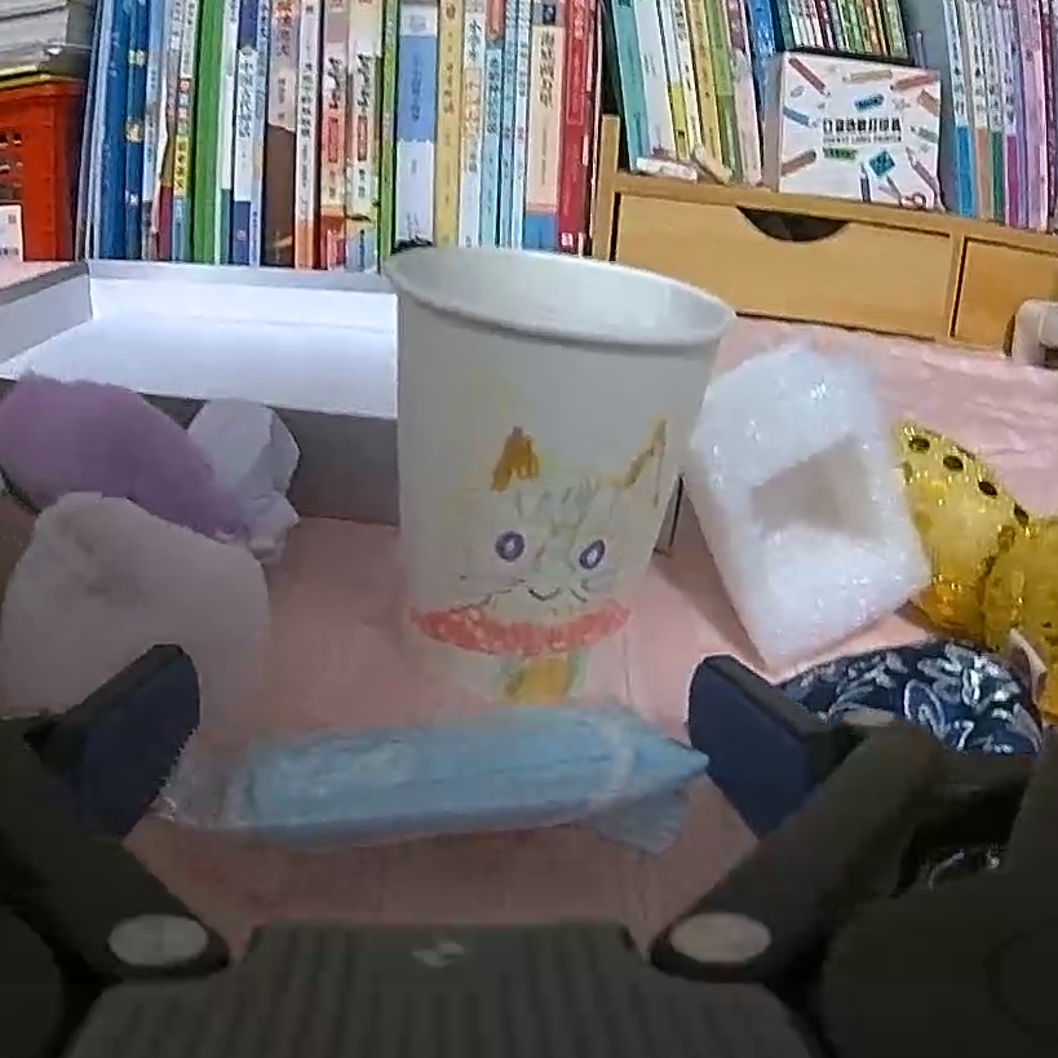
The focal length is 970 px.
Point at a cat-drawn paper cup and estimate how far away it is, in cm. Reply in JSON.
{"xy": [539, 488], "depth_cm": 18.4}
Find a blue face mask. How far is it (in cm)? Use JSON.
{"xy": [442, 779], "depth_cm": 12.1}
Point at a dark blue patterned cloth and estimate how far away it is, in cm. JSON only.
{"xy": [933, 695], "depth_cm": 16.2}
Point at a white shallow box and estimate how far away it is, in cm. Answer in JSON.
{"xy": [197, 346], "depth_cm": 45.6}
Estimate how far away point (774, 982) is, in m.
0.05
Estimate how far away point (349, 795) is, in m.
0.12
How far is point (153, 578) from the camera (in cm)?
16.7
